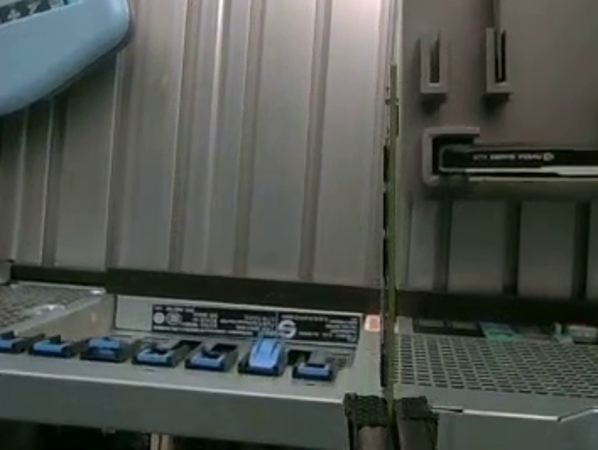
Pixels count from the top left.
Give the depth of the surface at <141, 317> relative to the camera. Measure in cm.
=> The surface at <141, 317> sits about 39.7 cm away.
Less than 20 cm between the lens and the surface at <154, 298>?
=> nope
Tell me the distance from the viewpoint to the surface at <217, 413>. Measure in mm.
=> 235 mm or so.
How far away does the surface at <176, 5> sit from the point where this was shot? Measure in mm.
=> Approximately 403 mm.
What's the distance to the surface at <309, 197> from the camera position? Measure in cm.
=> It's about 39.6 cm away.
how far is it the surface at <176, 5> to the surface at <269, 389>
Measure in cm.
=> Estimated: 26.0 cm.
